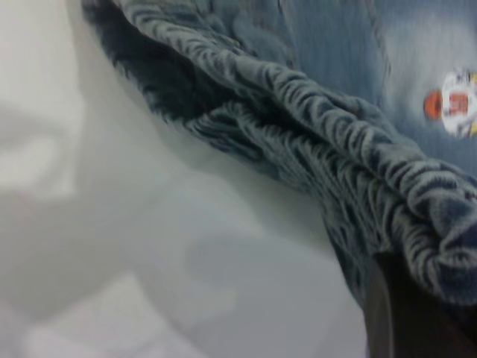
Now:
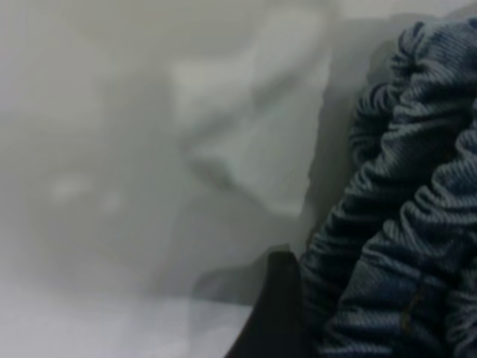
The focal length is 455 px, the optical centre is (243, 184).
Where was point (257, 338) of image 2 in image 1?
on the gripper
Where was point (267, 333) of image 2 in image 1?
on the gripper
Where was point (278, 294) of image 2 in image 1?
on the gripper
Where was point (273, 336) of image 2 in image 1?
on the gripper
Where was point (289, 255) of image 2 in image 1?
on the gripper
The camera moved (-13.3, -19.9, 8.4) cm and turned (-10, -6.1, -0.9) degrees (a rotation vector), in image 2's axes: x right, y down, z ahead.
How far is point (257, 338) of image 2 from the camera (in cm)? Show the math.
In image 1: it moves with the camera, so can't triangulate
Estimated depth ~ 8.6 cm
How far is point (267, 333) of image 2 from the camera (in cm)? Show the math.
In image 1: it moves with the camera, so can't triangulate
Estimated depth ~ 8.8 cm
